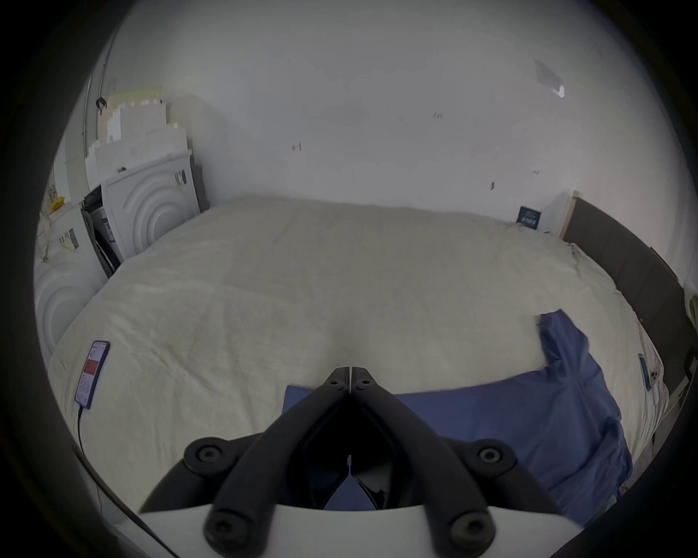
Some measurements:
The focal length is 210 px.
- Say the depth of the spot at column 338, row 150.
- 830mm
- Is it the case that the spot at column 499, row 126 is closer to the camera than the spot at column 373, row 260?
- Nope
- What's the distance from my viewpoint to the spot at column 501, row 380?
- 235mm
